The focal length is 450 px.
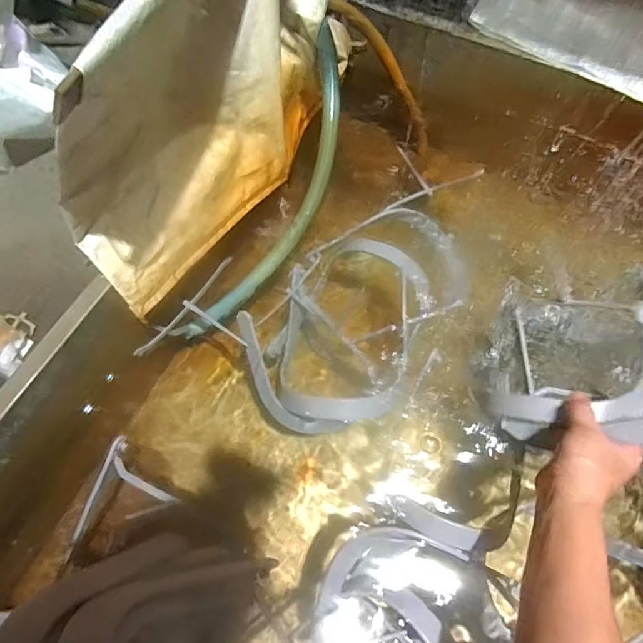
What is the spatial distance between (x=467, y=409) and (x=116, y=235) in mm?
423

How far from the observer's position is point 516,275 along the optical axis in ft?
1.896

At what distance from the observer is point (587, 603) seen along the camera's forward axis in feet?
1.041

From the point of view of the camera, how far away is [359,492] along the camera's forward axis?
23.30 inches

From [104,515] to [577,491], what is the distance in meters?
0.532

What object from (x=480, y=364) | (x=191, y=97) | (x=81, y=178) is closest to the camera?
(x=81, y=178)

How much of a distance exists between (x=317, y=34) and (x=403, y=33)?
0.149 metres

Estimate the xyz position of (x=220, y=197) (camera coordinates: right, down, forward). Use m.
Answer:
(-0.123, -0.151, 0.547)

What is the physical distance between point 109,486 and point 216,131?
1.493ft

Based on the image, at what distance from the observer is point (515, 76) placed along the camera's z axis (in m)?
0.626

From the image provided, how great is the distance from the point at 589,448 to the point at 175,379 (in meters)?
0.501

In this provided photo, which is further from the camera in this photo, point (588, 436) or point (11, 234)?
point (11, 234)

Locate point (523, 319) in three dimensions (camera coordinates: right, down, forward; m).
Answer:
(0.252, -0.003, 0.559)

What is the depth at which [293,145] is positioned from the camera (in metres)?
0.631

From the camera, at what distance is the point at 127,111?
1.264 ft

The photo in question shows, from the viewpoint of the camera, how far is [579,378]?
525 millimetres

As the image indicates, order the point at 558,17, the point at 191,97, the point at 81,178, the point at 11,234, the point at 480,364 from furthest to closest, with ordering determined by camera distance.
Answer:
the point at 11,234 → the point at 558,17 → the point at 480,364 → the point at 191,97 → the point at 81,178

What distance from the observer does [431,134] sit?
0.729m

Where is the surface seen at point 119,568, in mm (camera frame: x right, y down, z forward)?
(-131, 160, 290)

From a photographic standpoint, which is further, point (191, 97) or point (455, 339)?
point (455, 339)

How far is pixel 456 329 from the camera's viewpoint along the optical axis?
553 millimetres

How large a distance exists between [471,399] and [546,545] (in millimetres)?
174

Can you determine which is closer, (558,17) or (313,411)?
(313,411)
